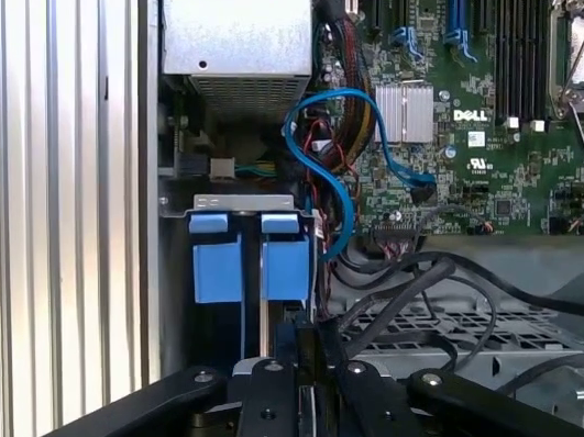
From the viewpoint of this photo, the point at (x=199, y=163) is 205 millimeters away.
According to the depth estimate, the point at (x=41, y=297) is 326 millimeters from the camera.
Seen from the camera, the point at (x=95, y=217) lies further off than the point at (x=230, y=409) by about 227 millimeters.
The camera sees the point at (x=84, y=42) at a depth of 322 millimeters.
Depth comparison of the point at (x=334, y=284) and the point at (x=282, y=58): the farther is the point at (x=334, y=284).
